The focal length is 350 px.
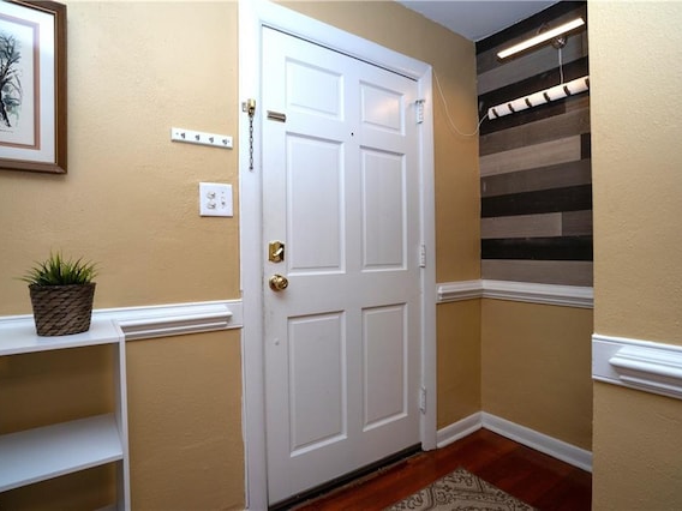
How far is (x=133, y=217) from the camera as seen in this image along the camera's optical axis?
4.01 feet

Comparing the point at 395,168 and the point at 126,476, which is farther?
the point at 395,168

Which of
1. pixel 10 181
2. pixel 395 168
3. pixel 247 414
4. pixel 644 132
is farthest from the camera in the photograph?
pixel 395 168

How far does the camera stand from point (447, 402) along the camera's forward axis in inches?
82.2

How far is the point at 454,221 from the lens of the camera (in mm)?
2136

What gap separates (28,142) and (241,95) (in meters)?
0.72

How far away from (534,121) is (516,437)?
6.05 feet

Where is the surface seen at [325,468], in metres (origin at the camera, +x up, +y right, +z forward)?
(-1.01, -0.07, 1.65)

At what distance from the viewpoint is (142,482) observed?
4.04 ft

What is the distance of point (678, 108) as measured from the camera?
0.83 meters

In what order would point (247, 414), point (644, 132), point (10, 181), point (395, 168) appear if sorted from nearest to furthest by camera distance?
point (644, 132) < point (10, 181) < point (247, 414) < point (395, 168)

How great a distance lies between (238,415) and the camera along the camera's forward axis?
4.65ft

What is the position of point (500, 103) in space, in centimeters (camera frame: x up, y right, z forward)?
(94, 98, 216)

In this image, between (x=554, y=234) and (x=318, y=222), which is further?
(x=554, y=234)

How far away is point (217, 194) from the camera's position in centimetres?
137

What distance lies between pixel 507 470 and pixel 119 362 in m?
1.87

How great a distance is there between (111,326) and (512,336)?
81.0 inches

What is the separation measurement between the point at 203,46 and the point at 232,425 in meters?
1.49

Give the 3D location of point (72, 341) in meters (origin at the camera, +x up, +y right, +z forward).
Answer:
(-0.22, -0.70, 0.91)

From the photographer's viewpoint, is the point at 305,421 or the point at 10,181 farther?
the point at 305,421

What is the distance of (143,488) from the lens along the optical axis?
1.23m

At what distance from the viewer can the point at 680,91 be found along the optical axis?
0.83 m

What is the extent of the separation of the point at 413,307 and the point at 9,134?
1.80m
